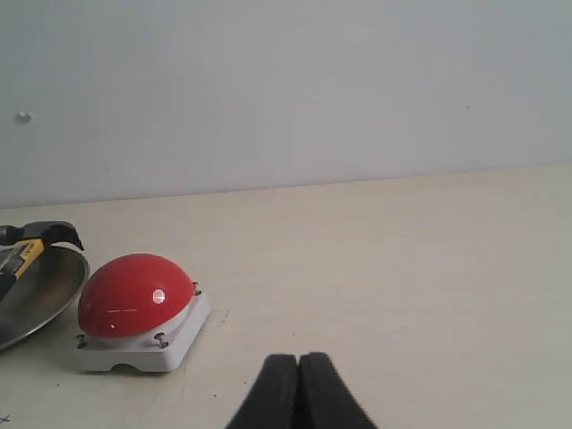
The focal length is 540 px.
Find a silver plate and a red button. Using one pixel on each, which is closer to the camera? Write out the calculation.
Silver plate: pixel (50, 285), depth ≈ 56.0 cm
Red button: pixel (141, 290), depth ≈ 41.3 cm
Depths: 41.3 < 56.0
Closer: red button
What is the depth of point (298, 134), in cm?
67.6
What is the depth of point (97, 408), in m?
0.398
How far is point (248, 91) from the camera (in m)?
0.656
